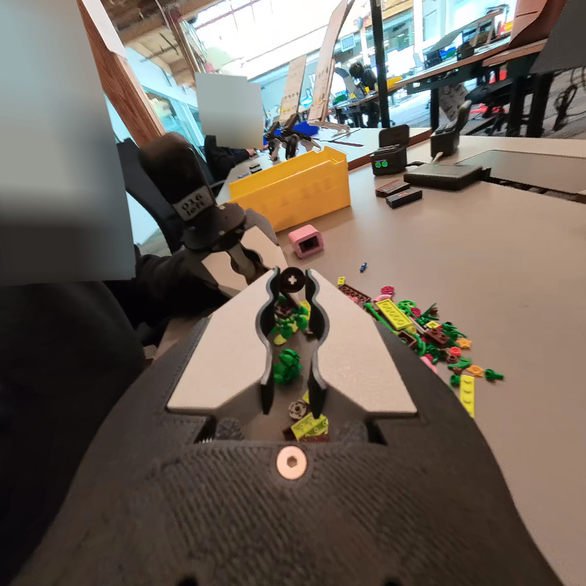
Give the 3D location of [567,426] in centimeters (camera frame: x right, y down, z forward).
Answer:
(16.5, 8.0, 14.8)

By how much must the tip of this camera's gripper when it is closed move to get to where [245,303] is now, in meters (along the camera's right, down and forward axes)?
(-0.020, 0.019, -0.050)

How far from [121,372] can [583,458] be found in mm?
385

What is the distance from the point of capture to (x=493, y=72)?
262.4cm

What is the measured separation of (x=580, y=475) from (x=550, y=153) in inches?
20.65

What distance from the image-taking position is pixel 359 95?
3853 millimetres

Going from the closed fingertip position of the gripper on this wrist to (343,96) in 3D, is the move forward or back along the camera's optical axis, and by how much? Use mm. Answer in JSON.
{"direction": "forward", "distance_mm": 4211}

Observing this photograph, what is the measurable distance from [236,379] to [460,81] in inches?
109.46

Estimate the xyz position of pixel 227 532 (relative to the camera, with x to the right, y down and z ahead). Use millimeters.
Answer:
(-11, 40, 41)

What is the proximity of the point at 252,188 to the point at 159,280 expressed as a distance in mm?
409

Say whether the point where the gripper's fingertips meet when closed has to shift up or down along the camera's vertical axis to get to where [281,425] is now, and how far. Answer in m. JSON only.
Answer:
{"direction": "down", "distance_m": 0.126}

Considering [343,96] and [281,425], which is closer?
[281,425]

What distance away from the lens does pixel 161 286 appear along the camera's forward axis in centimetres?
38.6

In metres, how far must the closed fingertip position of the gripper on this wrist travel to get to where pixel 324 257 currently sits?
0.26

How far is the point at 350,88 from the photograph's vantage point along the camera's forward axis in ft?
12.62

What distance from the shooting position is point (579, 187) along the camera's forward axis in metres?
0.32

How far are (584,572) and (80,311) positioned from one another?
40.8cm

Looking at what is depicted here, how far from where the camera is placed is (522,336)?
0.20 meters

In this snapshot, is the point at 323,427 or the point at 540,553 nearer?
the point at 540,553

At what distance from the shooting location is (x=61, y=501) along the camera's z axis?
0.19 m

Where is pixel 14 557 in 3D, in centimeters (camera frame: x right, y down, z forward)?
(-18.5, 17.6, 16.3)

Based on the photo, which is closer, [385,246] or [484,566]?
[484,566]

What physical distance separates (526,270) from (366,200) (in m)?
0.34

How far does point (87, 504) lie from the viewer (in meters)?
0.05

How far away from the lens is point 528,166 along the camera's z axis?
0.41 m

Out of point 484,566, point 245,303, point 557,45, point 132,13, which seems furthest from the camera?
point 132,13

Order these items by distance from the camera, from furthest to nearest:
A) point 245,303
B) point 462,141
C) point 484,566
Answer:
point 462,141 → point 245,303 → point 484,566
